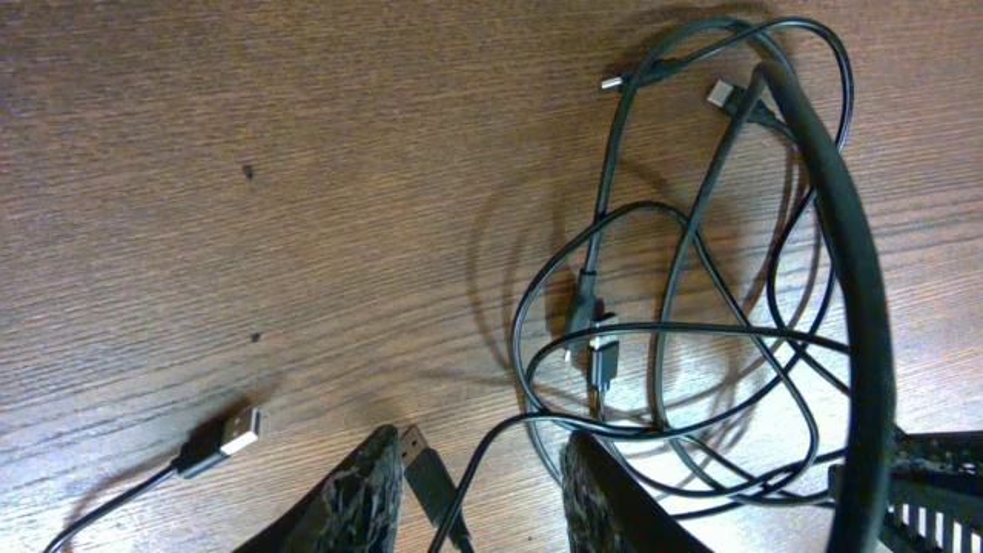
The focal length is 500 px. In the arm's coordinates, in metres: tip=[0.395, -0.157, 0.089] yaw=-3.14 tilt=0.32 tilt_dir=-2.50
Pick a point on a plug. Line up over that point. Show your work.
Plug: pixel (424, 470)
Where the gripper would land: (422, 299)
Gap right in the picture ≈ -0.002 m
Gap up in the picture ≈ -0.069 m
Picture right, in the arm's axes = (cos(yaw), sin(yaw)) = (cos(-3.14), sin(-3.14)) = (-1.000, -0.002)
Picture up, in the arm's axes = (-sin(yaw), cos(yaw)) = (0.002, -1.000)
Move = gap right × picture right + gap up × picture up = -0.002 × (-1.000, -0.002) + (-0.069) × (0.002, -1.000) = (0.002, 0.069) m
New position = tip + move = (0.395, -0.157) + (0.002, 0.069) = (0.397, -0.088) m
Length of the move = √(0.002² + 0.069²) = 0.069 m
Lined up before moving (within 0.02 m)? 0.069 ≥ 0.02, so no
